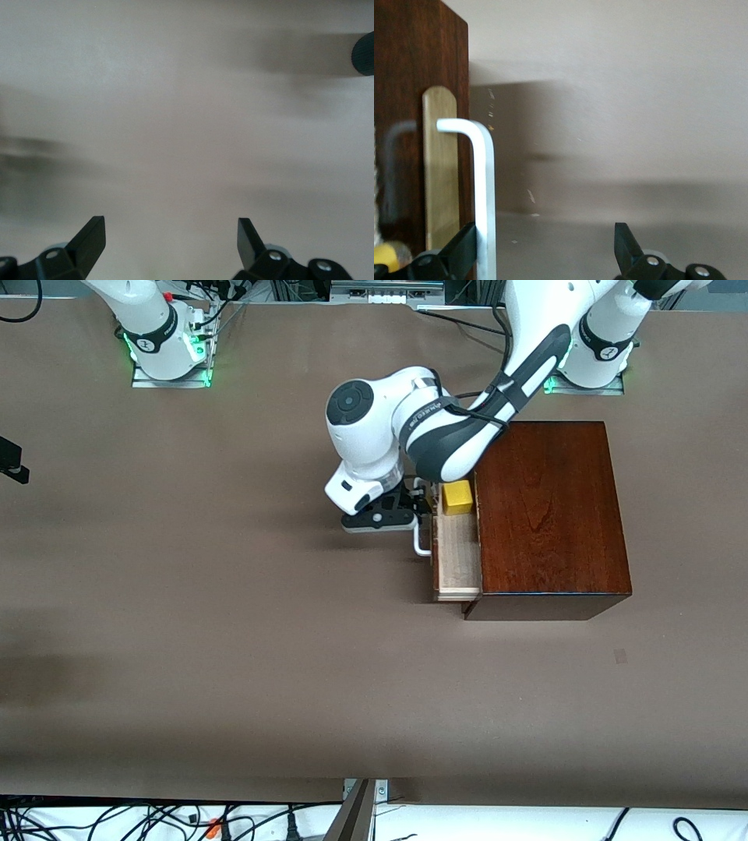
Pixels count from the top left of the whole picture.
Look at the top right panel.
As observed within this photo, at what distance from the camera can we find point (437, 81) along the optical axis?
0.16 meters

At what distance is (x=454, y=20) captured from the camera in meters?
0.17

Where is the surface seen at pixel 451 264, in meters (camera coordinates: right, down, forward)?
(-0.056, 0.062, 0.113)

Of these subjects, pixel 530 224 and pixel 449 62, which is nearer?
pixel 449 62

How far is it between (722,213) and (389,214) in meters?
0.30

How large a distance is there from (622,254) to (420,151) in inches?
5.47

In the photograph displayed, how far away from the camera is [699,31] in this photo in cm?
24.3

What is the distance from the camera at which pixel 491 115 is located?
0.29 meters

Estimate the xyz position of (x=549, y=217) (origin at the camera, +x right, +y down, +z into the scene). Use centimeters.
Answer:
(-1.7, 9.5, 28.6)

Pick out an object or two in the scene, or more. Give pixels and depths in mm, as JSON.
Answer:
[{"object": "white bar handle", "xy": [486, 192], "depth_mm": 136}]

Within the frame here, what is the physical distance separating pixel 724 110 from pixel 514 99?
0.24 metres

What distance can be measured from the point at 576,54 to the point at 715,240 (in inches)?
10.37

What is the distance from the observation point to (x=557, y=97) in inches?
10.93

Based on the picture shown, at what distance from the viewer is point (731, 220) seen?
0.24 meters

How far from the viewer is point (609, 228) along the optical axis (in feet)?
0.89

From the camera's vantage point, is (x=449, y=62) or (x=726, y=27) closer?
(x=449, y=62)

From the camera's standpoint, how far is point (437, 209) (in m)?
0.15

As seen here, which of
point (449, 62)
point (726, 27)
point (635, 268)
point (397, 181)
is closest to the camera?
point (635, 268)
